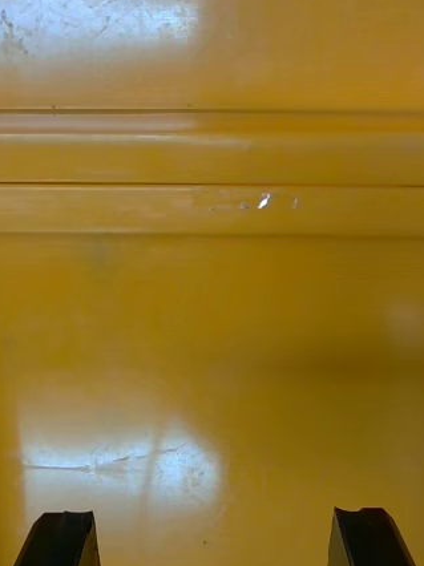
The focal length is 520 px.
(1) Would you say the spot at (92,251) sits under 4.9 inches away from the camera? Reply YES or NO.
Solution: NO
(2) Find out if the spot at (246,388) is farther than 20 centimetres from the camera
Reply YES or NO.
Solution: YES
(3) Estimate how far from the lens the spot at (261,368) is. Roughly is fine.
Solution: About 24 centimetres
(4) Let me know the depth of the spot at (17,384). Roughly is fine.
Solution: About 25 centimetres
